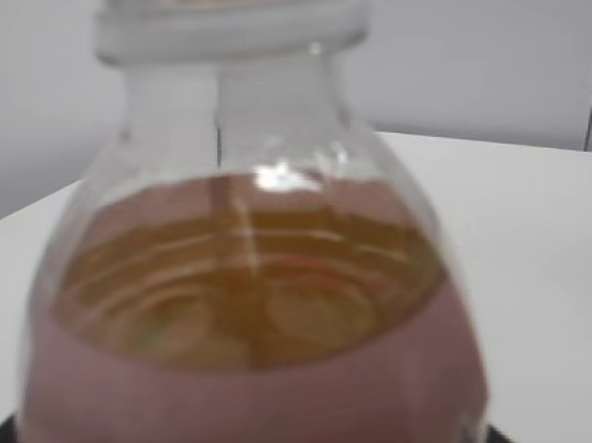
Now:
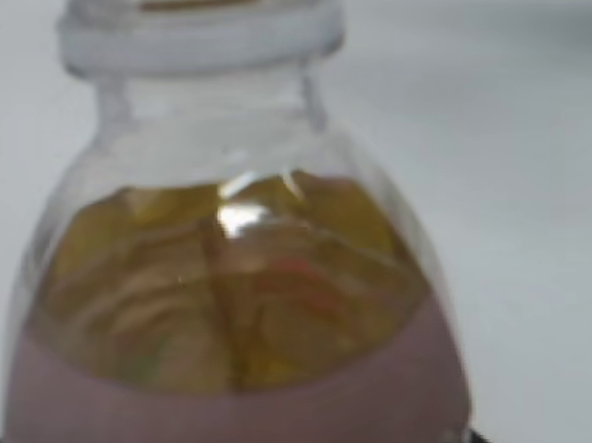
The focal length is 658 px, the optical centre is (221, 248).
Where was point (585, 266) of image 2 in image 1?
out of view
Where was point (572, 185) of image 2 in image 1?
out of view
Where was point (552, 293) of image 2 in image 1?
out of view
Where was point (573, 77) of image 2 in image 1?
out of view
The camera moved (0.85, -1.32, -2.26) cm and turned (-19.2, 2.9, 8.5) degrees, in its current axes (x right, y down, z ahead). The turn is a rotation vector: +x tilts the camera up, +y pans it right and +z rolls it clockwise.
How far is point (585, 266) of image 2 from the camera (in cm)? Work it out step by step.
Same point in image 1: out of view, so can't triangulate
Estimated depth ≈ 27.2 cm
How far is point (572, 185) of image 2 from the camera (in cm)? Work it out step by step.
Same point in image 1: out of view, so can't triangulate
Estimated depth ≈ 30.4 cm
